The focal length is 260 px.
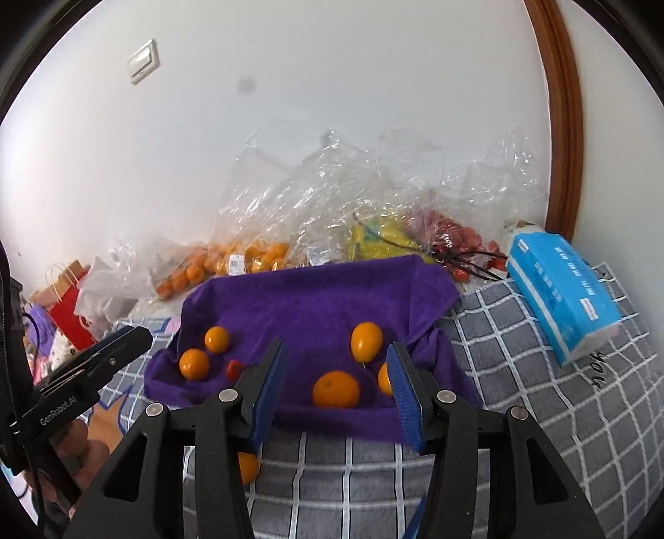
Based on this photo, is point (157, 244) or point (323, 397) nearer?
point (323, 397)

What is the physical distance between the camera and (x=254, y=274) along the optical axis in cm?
37.3

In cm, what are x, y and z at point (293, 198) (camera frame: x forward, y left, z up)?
(39.8, 7.1, 13.6)

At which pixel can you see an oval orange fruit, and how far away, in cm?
(366, 341), 24.5 cm

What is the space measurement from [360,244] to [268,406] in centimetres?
30.9

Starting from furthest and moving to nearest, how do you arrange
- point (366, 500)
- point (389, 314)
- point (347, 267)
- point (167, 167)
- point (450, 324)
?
point (167, 167) → point (347, 267) → point (389, 314) → point (450, 324) → point (366, 500)

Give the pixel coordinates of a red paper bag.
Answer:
(68, 307)

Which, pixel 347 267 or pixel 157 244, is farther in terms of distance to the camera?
pixel 157 244

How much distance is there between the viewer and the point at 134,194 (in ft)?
1.487

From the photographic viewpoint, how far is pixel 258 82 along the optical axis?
32.3 centimetres

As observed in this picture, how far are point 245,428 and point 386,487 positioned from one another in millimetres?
160

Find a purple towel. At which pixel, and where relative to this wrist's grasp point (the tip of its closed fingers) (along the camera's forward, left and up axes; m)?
(315, 302), offset (0.213, 0.029, 0.009)

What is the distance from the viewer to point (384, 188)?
32.6 centimetres

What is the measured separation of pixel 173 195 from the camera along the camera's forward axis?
1.502 ft

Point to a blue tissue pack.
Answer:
(560, 290)

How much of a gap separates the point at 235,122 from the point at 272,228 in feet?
0.709

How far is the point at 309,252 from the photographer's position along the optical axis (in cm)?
38.3

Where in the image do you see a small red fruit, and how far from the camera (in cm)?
(234,367), 25.5 cm

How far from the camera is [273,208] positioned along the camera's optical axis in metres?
0.408

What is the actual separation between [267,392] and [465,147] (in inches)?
18.40

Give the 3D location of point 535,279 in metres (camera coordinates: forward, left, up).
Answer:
(0.220, -0.219, 0.003)

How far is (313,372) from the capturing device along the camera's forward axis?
256 mm
